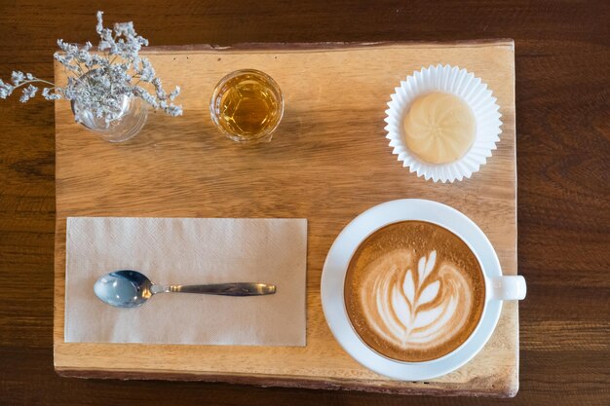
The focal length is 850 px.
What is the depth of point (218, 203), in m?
0.658
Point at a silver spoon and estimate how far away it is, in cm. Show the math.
Pixel: (144, 289)
Opposite edges: (94, 289), (275, 289)
Size in pixels = 275 - 94 = 181 px
Actual size ~ 13.7 cm
Distance from the camera = focal length * actual size / size in pixels = 850 * 13.7 / 181 = 64.3 cm
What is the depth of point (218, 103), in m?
0.658
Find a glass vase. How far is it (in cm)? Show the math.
Pixel: (118, 125)
Opposite edges: (80, 123), (147, 116)
Size in pixels = sqrt((147 - 80)**2 + (123 - 116)**2) = 67 px
Actual size ~ 5.1 cm
Distance from the camera = focal length * actual size / size in pixels = 850 * 5.1 / 67 = 64.7 cm
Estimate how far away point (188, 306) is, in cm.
65.3
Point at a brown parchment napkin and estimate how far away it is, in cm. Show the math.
Pixel: (188, 268)
Opposite edges: (65, 277), (305, 281)
Size in pixels = sqrt((305 - 65)**2 + (281 - 277)**2) = 240 px
Actual size ~ 18.4 cm
Distance from the camera = focal length * actual size / size in pixels = 850 * 18.4 / 240 = 65.2 cm
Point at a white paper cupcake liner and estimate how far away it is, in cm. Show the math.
Pixel: (460, 90)
Opposite edges: (417, 71), (475, 171)
Size in pixels = sqrt((475 - 417)**2 + (171 - 71)**2) = 116 px
Actual size ~ 8.7 cm
Distance from the camera = focal length * actual size / size in pixels = 850 * 8.7 / 116 = 63.7 cm
